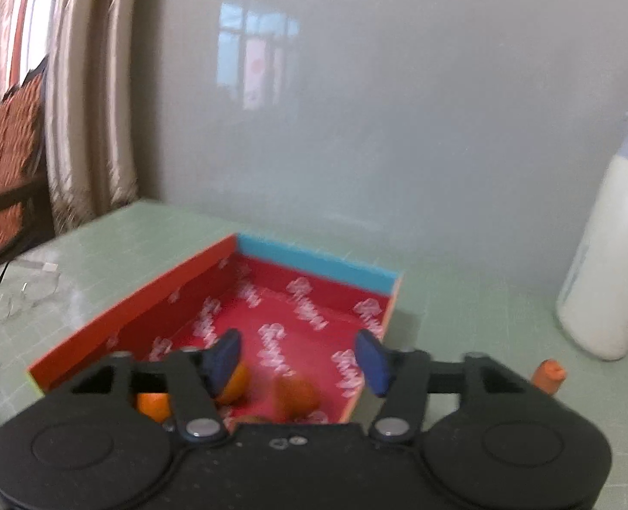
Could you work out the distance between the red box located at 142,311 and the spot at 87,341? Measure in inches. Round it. About 2 inches.
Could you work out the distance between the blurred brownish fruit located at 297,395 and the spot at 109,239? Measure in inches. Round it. About 15 inches.
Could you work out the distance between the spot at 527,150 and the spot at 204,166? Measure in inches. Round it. About 20 inches.
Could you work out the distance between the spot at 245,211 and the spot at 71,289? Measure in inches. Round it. About 12 inches.
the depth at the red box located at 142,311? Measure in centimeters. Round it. About 21 centimeters.
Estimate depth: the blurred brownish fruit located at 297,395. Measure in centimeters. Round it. About 19 centimeters.
